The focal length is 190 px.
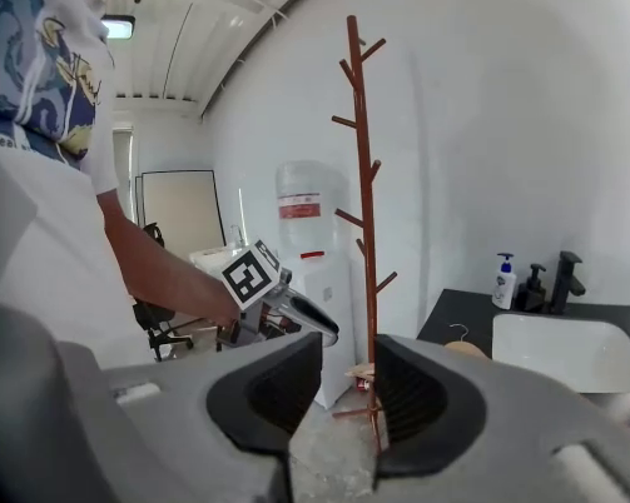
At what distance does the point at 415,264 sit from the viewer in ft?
2.264

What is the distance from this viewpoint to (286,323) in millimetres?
264

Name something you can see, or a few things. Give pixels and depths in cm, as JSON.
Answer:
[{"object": "coat rack", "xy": [363, 205], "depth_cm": 49.6}]

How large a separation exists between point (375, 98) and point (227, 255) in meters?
1.546

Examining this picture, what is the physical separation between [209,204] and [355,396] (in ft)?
8.584

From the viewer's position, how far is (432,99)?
0.476 m

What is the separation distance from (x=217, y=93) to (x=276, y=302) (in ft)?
10.499

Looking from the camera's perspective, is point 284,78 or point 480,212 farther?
point 284,78

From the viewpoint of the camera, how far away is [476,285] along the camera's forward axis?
523 millimetres

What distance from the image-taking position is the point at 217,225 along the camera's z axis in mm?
2451

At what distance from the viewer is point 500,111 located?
1.080ft

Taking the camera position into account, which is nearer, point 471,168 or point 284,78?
point 471,168

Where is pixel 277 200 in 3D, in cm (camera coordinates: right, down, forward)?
(-17.9, -23.5, 87.0)

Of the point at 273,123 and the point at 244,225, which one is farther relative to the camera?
the point at 244,225

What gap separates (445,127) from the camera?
47.8cm

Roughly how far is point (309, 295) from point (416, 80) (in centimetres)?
97.6

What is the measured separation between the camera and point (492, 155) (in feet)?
1.291

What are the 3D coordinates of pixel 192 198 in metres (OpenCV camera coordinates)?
(-1.619, -0.661, 2.264)
